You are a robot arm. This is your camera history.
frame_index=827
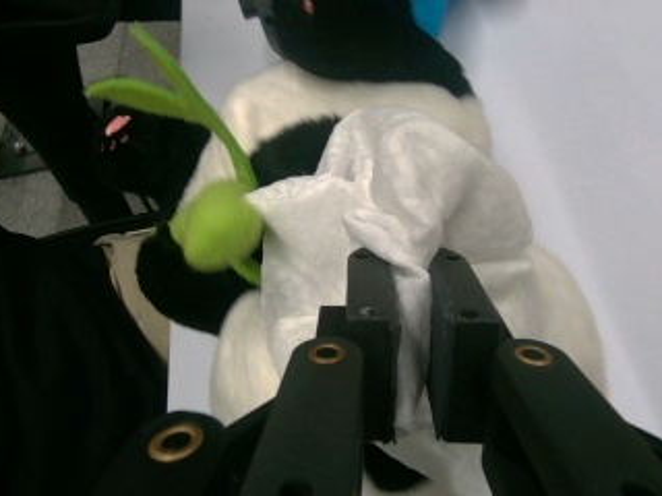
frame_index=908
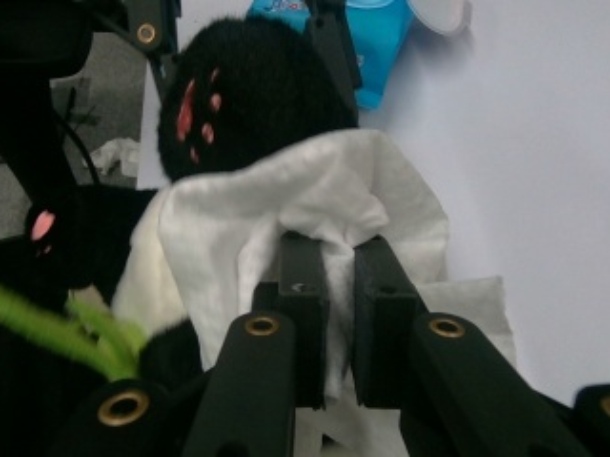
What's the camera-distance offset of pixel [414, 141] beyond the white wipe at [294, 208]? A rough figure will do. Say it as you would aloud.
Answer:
Twenty-one centimetres
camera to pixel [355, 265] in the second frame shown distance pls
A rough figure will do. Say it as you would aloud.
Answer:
Ten centimetres
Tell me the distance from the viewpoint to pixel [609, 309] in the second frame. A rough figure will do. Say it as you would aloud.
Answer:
Twenty-five centimetres
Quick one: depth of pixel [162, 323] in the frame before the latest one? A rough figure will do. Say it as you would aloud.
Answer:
Thirty-seven centimetres
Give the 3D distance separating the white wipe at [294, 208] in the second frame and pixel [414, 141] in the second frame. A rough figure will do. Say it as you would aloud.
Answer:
Twenty-four centimetres
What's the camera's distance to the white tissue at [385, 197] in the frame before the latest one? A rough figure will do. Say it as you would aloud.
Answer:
Ten centimetres
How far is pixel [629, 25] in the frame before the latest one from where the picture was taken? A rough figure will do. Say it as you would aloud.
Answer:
Thirty-two centimetres
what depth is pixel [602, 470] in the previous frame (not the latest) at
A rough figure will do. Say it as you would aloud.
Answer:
Five centimetres
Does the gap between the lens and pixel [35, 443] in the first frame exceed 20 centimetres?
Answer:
Yes
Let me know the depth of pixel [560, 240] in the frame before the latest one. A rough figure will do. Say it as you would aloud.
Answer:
Twenty-four centimetres
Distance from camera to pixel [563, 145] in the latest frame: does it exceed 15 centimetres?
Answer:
Yes
